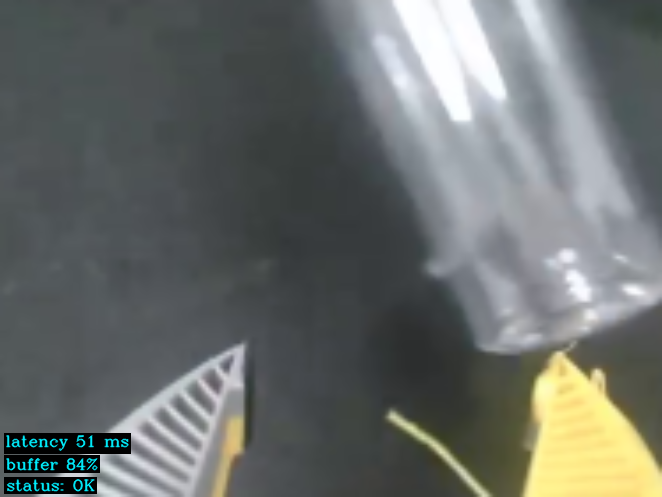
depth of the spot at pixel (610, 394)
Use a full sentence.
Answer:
The estimated depth of the spot at pixel (610, 394) from the camera is 16 cm.
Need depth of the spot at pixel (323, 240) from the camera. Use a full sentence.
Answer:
The estimated depth of the spot at pixel (323, 240) from the camera is 16 cm.
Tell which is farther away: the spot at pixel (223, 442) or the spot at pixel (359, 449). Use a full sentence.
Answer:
Of the pair the spot at pixel (223, 442) and the spot at pixel (359, 449), the one farther out is the spot at pixel (359, 449).
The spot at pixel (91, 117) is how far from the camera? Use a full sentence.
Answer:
The distance between the lens and the spot at pixel (91, 117) is 16 cm.
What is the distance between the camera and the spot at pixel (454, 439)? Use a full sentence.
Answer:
The distance between the lens and the spot at pixel (454, 439) is 16 cm.
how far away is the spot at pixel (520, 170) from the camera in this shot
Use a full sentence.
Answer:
The estimated depth of the spot at pixel (520, 170) from the camera is 16 cm.
